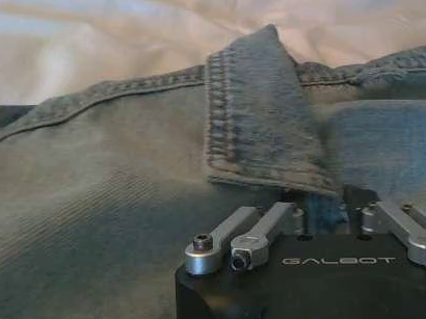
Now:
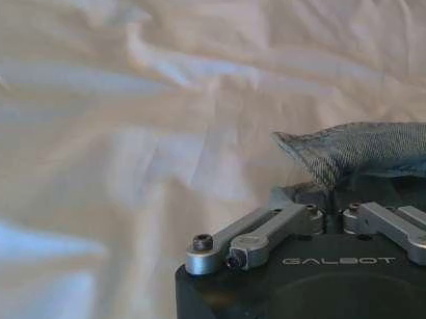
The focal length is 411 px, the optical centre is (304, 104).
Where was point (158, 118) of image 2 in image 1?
out of view
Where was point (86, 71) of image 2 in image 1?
out of view
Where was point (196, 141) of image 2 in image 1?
out of view
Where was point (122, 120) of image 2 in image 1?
out of view
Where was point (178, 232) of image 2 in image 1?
out of view
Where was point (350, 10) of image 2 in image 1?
out of view
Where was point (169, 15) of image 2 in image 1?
out of view
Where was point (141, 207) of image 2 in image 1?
out of view
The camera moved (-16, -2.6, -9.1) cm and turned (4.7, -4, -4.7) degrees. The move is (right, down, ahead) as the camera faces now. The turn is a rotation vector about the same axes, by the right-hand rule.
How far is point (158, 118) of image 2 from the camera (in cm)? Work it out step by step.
Same point in image 1: out of view, so can't triangulate
Estimated depth: about 28.9 cm
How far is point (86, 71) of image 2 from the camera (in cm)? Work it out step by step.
Same point in image 1: out of view, so can't triangulate
Estimated depth: about 30.1 cm
